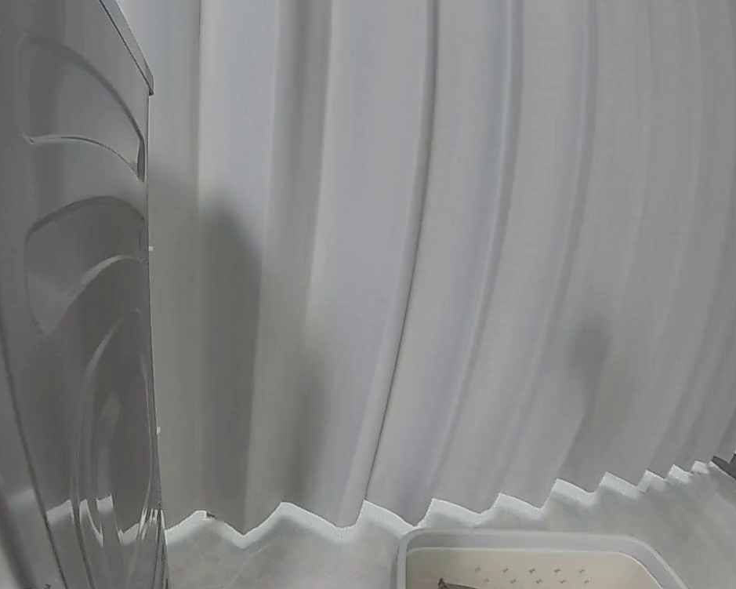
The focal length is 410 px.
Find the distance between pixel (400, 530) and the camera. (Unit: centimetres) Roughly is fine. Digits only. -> 89
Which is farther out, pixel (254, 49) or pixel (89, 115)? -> pixel (254, 49)
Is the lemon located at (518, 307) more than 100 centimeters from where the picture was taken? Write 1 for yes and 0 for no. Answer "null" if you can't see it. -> null
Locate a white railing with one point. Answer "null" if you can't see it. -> null
